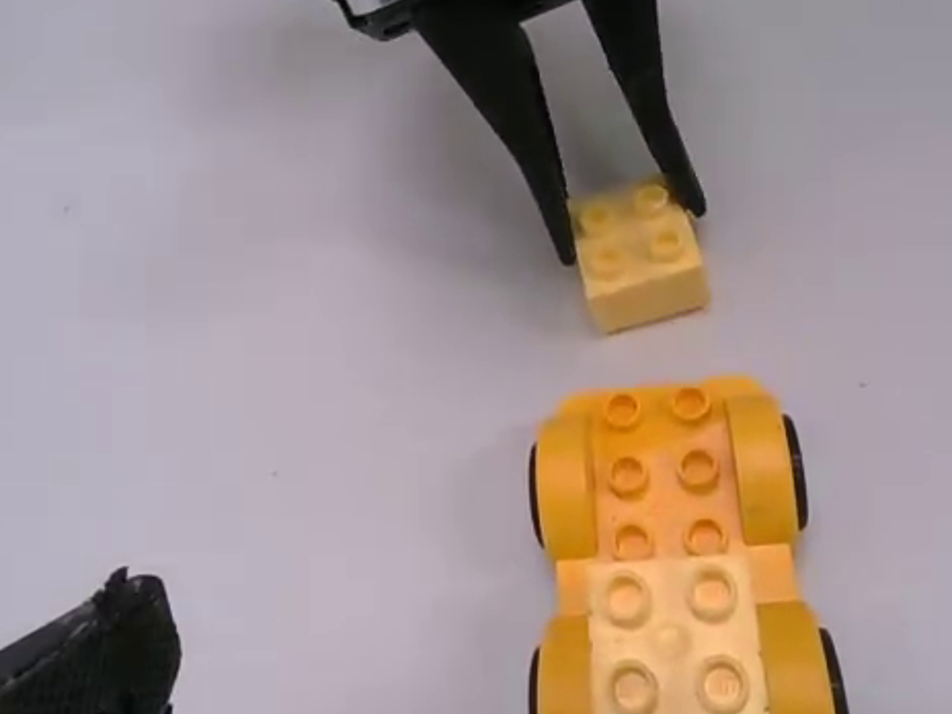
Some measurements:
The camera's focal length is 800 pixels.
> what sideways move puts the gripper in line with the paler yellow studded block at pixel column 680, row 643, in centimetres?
2cm right to line up with the paler yellow studded block at pixel column 680, row 643.
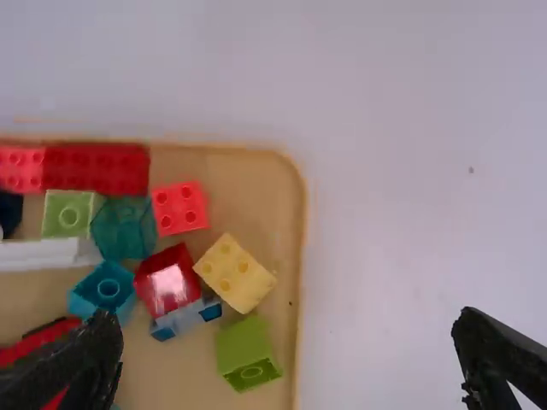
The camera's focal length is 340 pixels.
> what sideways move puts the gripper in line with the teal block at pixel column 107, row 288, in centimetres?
11cm left to line up with the teal block at pixel column 107, row 288.
